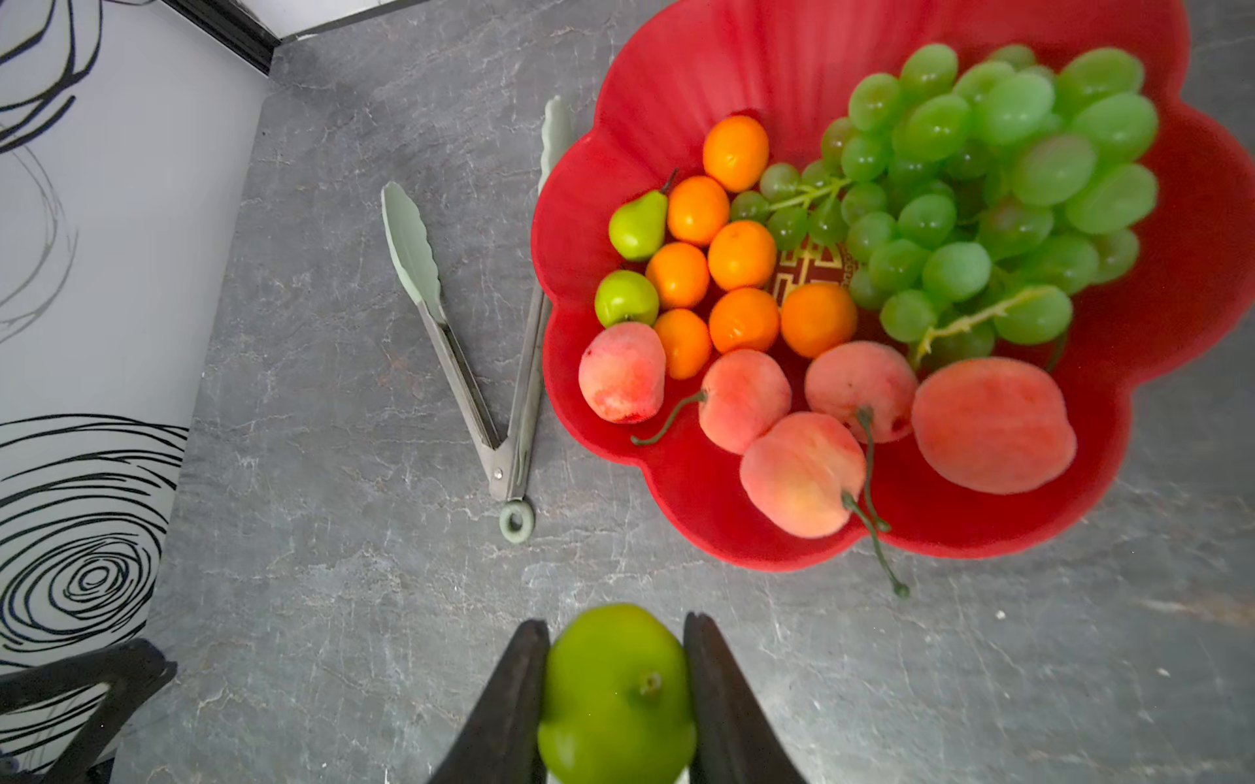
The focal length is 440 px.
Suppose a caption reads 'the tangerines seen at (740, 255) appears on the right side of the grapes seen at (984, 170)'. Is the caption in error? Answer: yes
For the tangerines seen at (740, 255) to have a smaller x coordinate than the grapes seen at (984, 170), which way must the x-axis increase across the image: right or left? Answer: right
